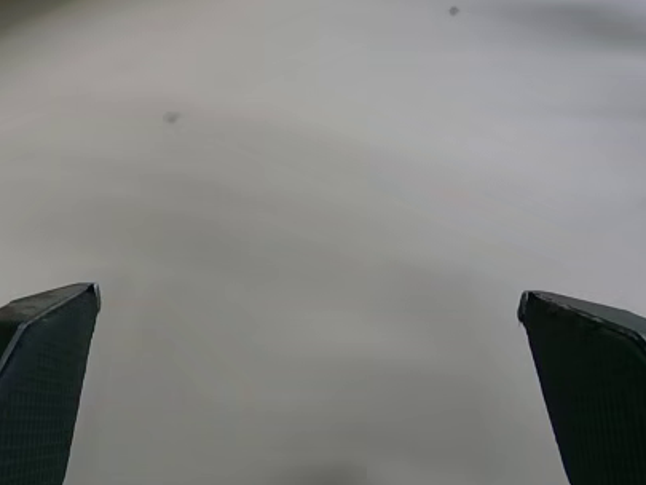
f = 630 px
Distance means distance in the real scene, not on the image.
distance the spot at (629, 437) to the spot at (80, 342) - 0.072 m
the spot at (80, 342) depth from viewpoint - 0.088 m
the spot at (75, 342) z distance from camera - 0.086 m
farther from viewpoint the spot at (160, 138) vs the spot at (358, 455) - the spot at (160, 138)
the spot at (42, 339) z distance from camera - 0.075 m
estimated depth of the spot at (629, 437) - 0.075 m
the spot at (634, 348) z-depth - 0.076 m
